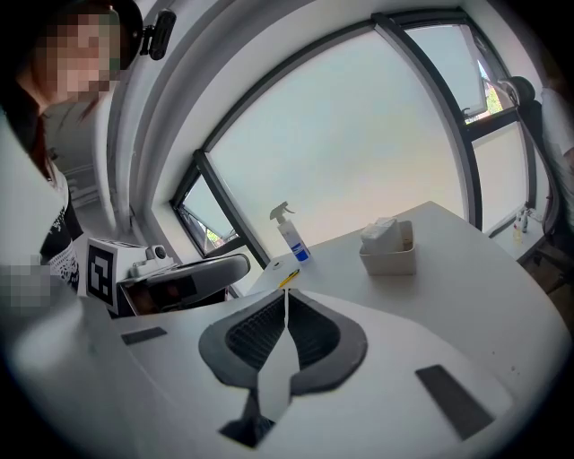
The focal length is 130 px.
point (387, 154) camera range:
61.5 cm
point (175, 160) camera range:
85.6 cm
point (199, 212) camera range:
147.4 cm
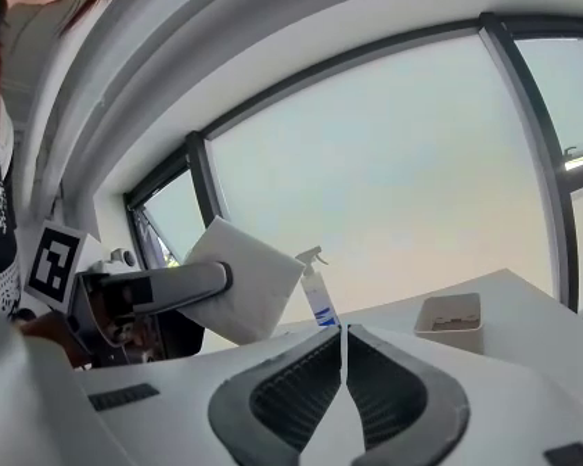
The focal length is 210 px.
point (378, 187) camera range:
84.5 cm
point (276, 408) camera range:
6.6 cm
point (429, 311) camera range:
37.0 cm
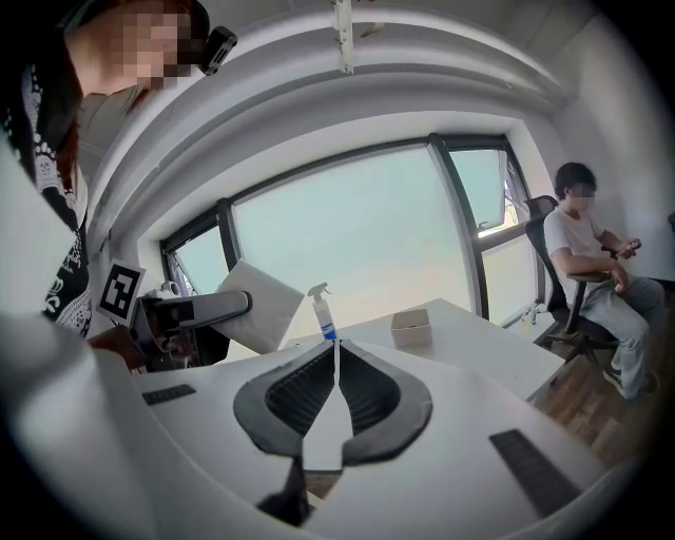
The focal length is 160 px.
point (411, 127) camera range:
78.4 cm
point (244, 246) camera range:
110.1 cm
point (332, 173) camera range:
104.1 cm
